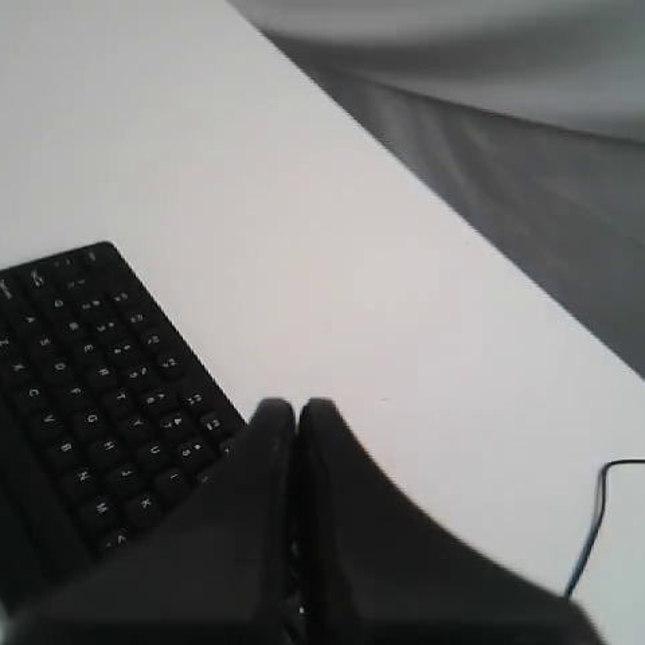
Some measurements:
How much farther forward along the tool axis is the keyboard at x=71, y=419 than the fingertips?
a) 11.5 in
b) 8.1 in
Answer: b
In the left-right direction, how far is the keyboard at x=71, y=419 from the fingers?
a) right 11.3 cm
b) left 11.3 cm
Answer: b
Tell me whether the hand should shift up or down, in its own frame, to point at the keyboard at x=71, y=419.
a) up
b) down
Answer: b
